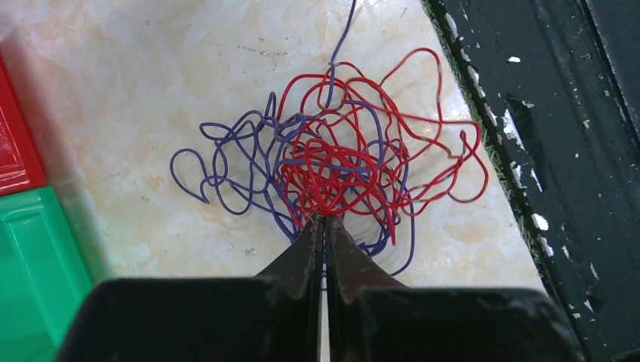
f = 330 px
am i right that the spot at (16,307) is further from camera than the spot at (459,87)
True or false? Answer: true
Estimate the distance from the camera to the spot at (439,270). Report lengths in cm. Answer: Its depth is about 20.8 centimetres.
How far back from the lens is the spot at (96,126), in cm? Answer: That's 22.9 centimetres.
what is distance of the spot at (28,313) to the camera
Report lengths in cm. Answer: 26.4 centimetres from the camera.
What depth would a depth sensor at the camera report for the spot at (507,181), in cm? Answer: Estimated at 19.2 centimetres.
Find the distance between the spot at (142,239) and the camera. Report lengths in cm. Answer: About 23.9 centimetres.
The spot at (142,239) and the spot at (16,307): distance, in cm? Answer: My estimate is 13.5 centimetres.
